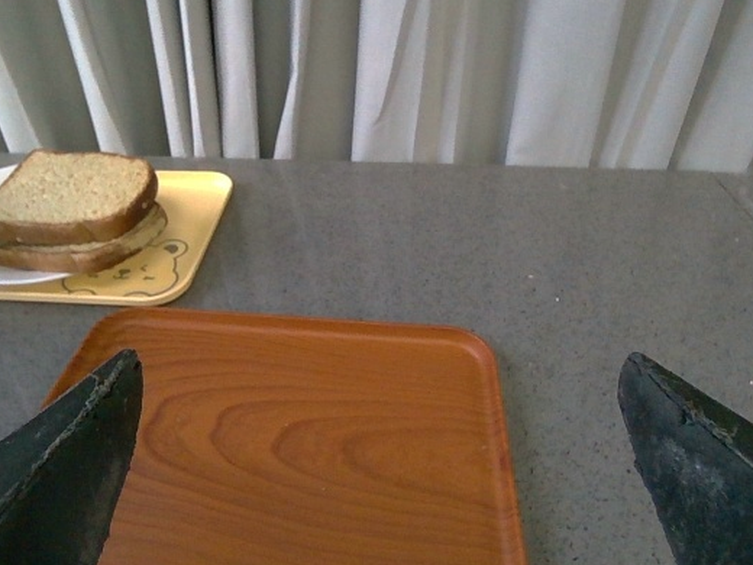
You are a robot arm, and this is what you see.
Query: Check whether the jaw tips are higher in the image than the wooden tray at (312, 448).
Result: Yes
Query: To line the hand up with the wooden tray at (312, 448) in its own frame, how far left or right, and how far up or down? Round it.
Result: Left by 2 cm; down by 23 cm
